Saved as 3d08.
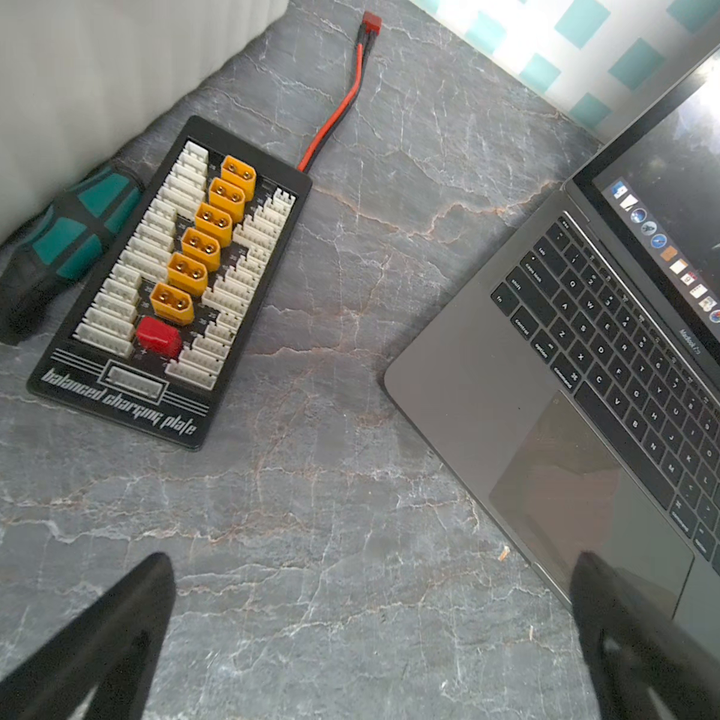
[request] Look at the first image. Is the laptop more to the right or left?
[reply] right
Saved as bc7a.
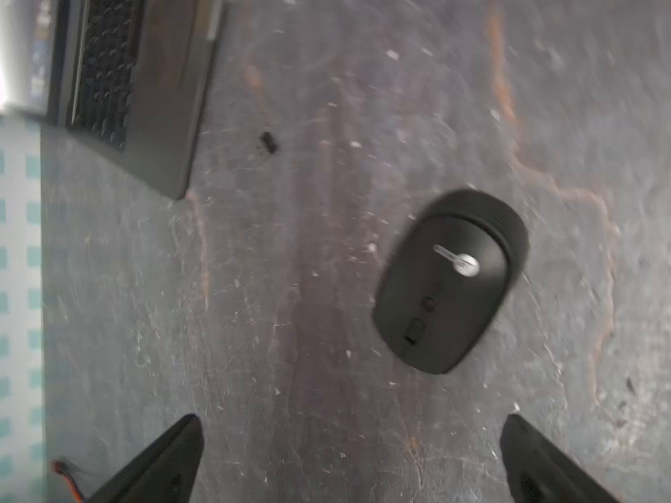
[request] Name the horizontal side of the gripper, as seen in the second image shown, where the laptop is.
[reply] left
